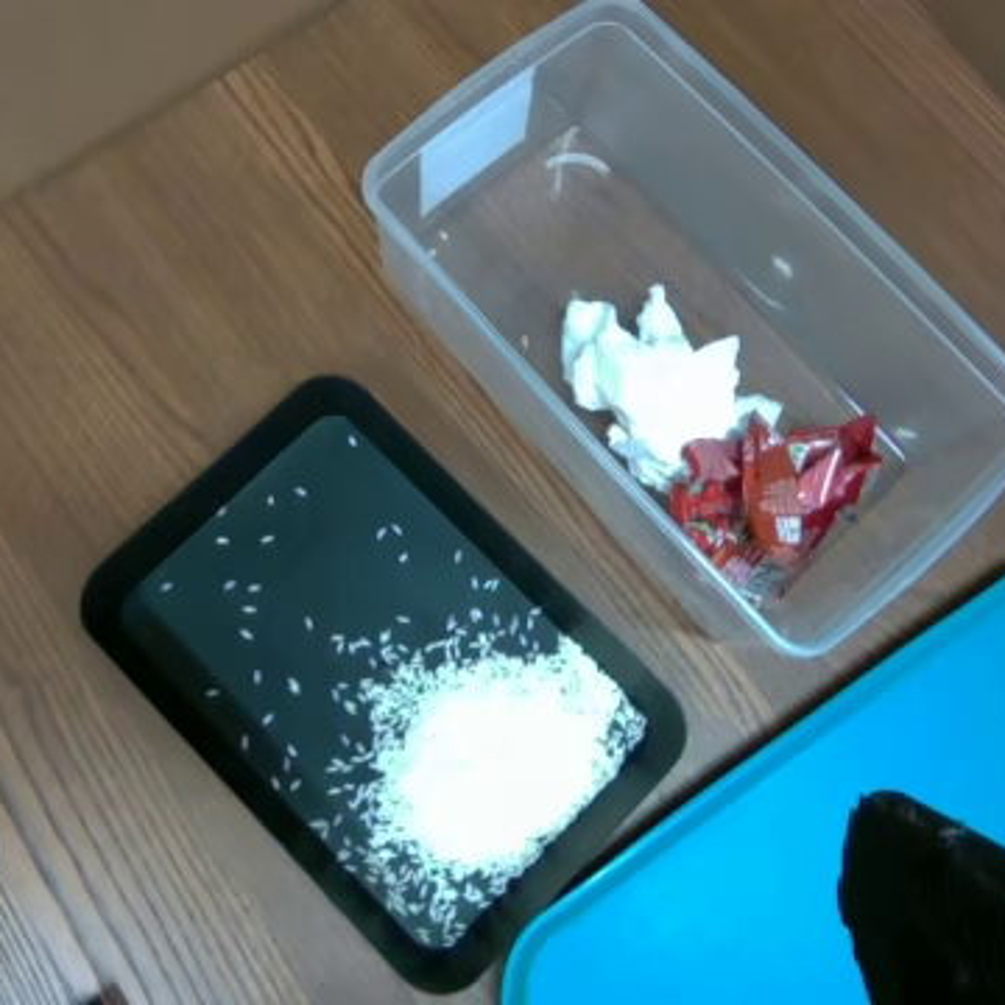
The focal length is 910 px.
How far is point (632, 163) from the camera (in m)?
0.544
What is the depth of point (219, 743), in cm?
47.3
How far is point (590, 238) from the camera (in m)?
0.545
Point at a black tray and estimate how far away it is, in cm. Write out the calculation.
Position in the image: (378, 559)
Edges: (200, 478), (573, 875)
Size in pixels = √((573 - 200)² + (875 - 478)²) = 545 px
True size ≈ 28.8 cm
Distance = focal length × true size / size in pixels = 910 × 28.8 / 545 = 48.1 cm
